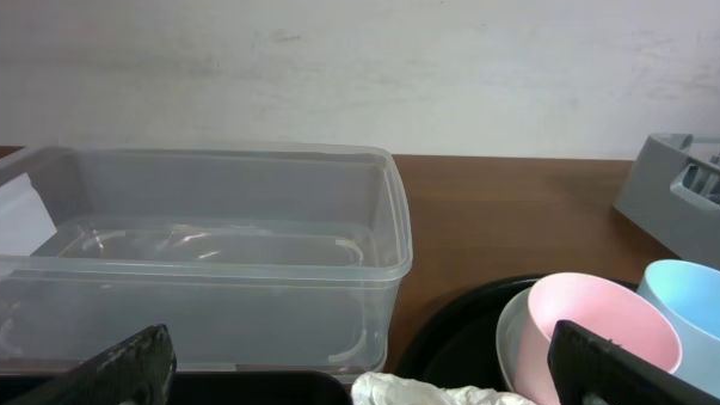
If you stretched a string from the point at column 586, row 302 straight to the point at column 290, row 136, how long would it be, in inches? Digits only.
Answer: 18.6
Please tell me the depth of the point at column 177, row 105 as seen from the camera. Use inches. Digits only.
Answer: 22.4
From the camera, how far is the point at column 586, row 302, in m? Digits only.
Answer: 0.240
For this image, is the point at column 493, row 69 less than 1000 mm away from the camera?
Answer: yes
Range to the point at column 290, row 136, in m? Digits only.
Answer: 0.606
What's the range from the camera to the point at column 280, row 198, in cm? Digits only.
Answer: 39.7
